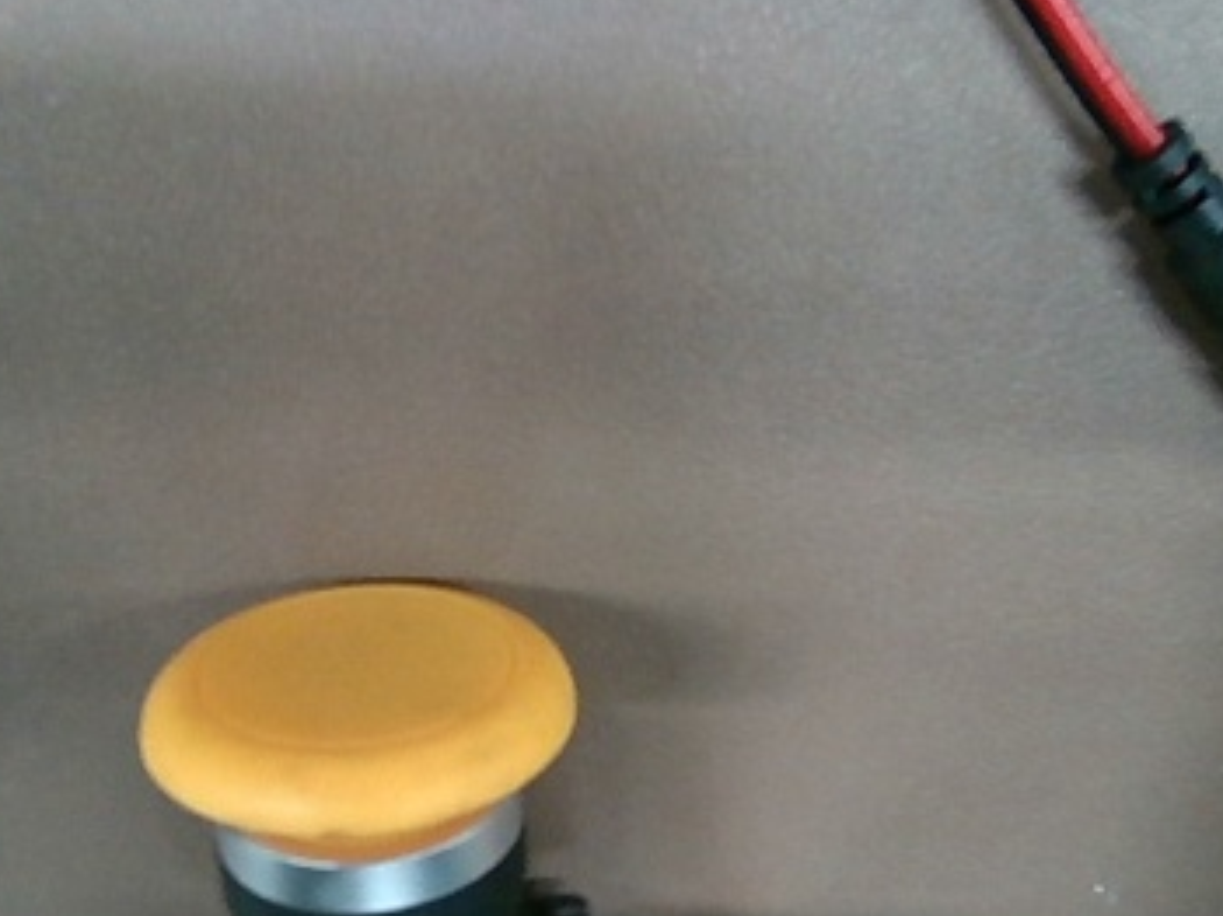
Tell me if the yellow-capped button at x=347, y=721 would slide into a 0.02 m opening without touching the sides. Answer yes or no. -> No
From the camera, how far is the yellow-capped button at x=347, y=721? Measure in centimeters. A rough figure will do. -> 12 cm
